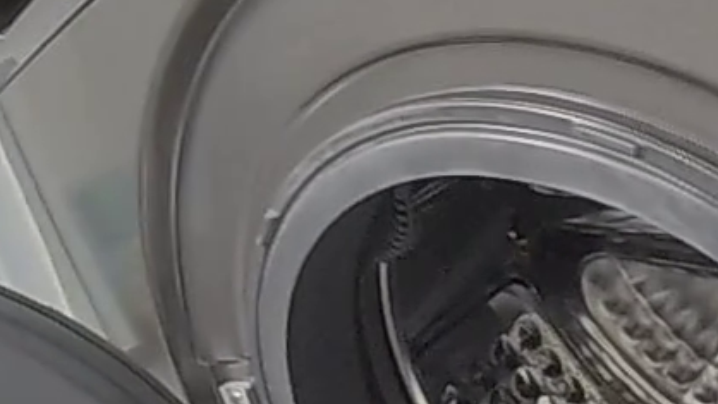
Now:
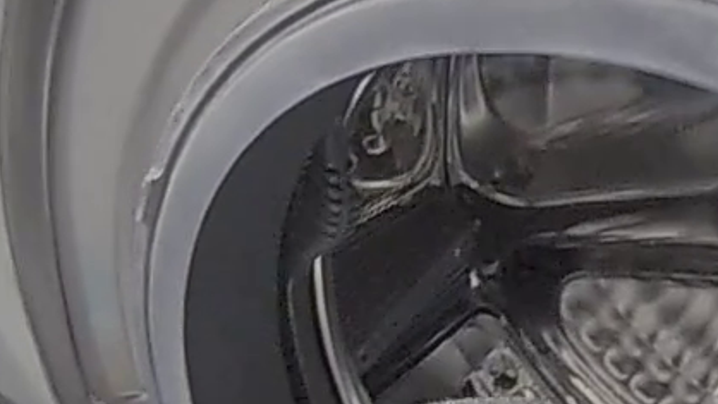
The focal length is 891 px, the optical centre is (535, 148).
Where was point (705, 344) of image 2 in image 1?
[708, 316]
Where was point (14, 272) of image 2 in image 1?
[146, 269]
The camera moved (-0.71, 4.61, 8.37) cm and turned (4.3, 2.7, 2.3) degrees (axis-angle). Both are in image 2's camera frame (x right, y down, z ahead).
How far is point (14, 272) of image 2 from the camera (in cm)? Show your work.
In image 1: (146, 269)
Lens distortion: too large to triangulate
Depth by eye ≈ 31.3 cm
